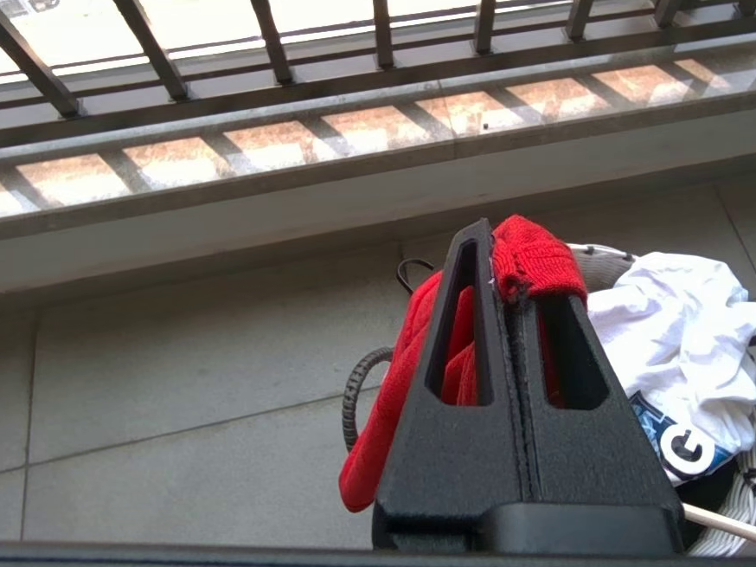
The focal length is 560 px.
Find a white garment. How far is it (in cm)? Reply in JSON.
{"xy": [676, 321], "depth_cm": 56.6}
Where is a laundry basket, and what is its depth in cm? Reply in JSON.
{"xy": [727, 492], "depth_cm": 54.5}
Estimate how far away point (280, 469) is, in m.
0.847
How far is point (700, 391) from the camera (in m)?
0.537
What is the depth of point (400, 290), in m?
0.973
